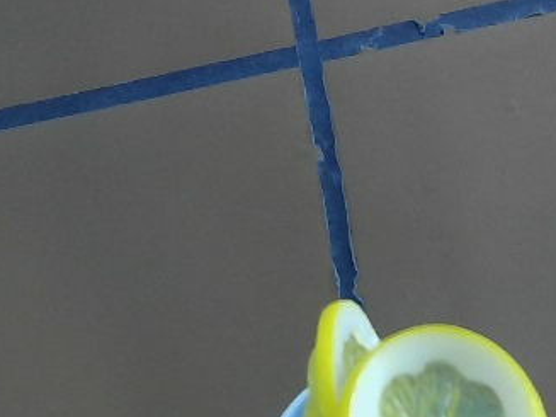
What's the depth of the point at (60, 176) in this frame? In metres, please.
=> 0.356m from the camera.
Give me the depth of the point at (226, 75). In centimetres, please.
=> Close to 34.4cm.
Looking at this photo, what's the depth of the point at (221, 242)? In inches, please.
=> Approximately 13.2in.
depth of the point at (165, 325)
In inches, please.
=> Somewhere near 13.3in.
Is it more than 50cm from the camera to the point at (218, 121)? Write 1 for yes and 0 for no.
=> 0
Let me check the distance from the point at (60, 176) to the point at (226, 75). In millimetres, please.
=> ~85mm
